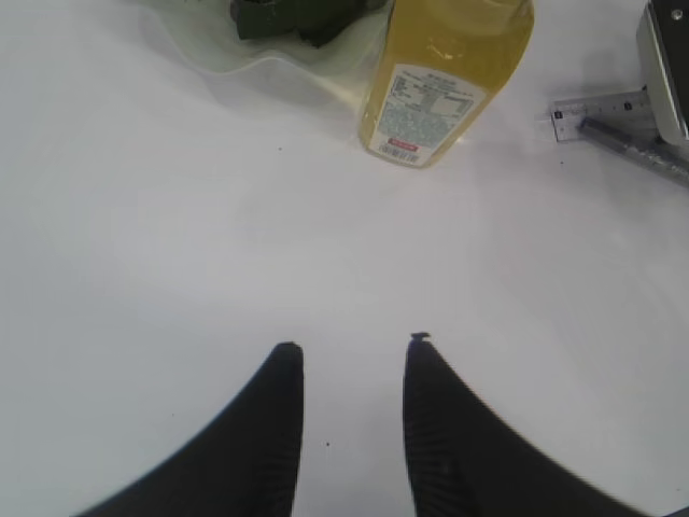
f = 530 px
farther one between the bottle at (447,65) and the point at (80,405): The point at (80,405).
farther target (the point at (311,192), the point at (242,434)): The point at (311,192).
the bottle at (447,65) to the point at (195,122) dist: 18 centimetres.
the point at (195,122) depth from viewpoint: 34 centimetres.
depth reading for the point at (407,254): 34 centimetres.
